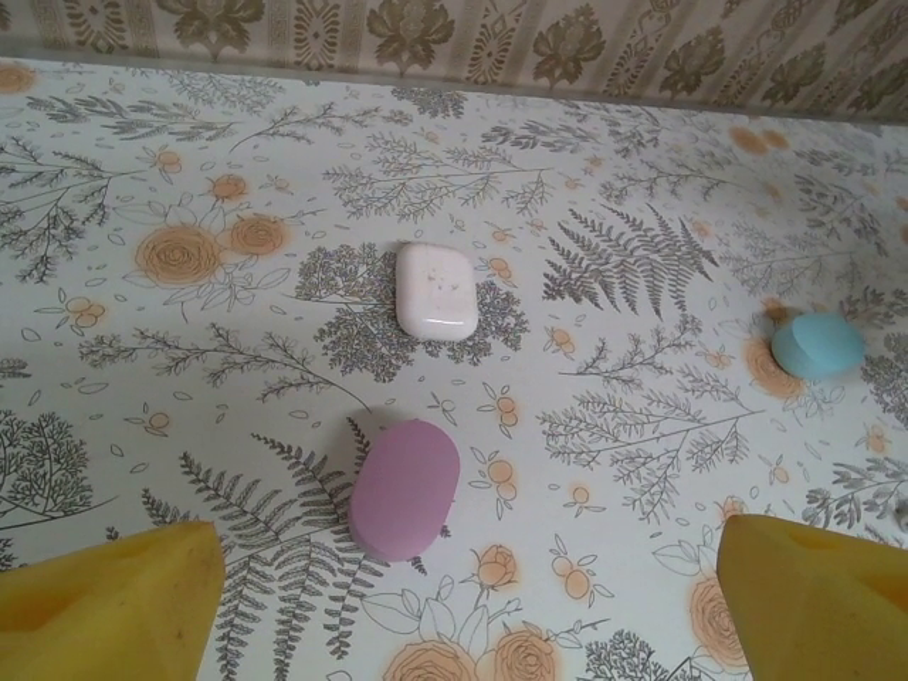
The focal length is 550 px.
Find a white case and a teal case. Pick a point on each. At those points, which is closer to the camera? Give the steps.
White case: pixel (436, 291), depth: about 29.3 cm
Teal case: pixel (819, 345), depth: about 35.1 cm
Compare the depths: 29.3 < 35.1
Answer: white case
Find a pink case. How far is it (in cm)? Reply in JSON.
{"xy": [405, 487], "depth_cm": 22.9}
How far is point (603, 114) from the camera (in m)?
0.473
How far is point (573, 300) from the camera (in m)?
0.346
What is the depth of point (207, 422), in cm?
24.5
